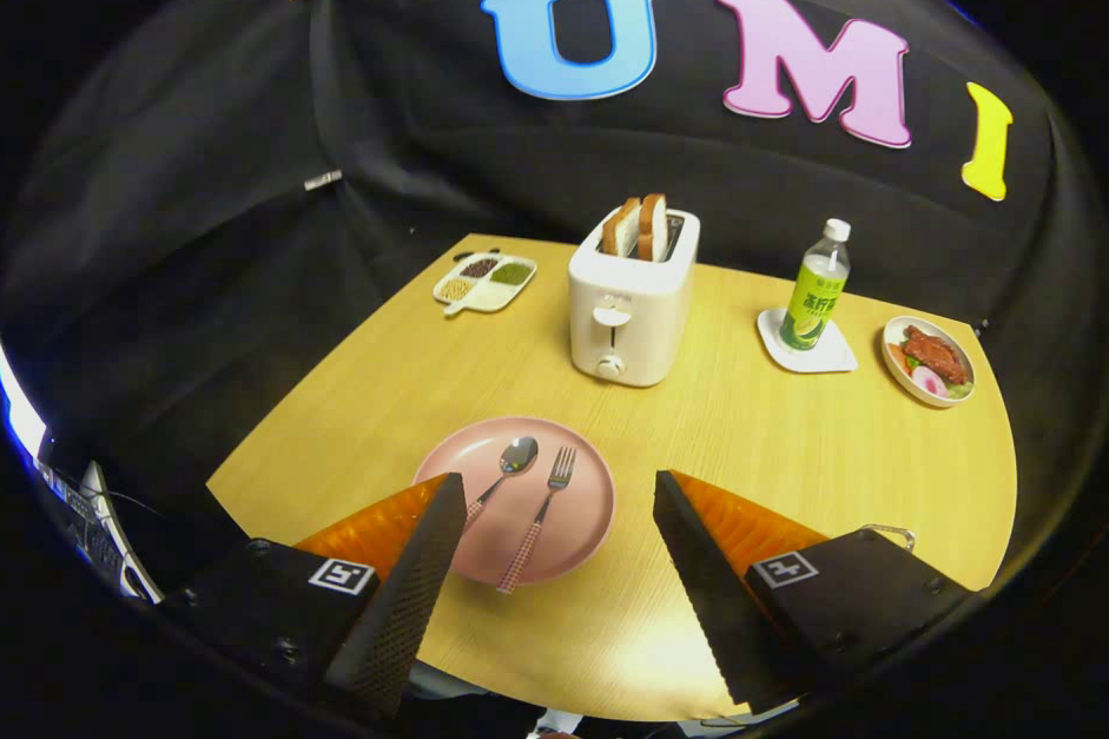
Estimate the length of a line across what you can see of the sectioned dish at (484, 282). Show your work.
Real size ≈ 18.3 cm
Edge pixels: (434, 286), (532, 277)
Apparent size = √((532 - 434)² + (286 - 277)²) = 98 px
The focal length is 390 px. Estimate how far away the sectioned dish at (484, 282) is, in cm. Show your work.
Distance = focal length · real size / apparent size = 390 · 18.3 / 98 = 72.8 cm
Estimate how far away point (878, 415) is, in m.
0.365
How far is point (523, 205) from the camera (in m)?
0.798
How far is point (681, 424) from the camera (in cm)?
41.5
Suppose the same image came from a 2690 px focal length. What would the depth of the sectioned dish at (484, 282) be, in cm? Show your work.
Distance = focal length · real size / apparent size = 2690 · 18.3 / 98 = 502.3 cm
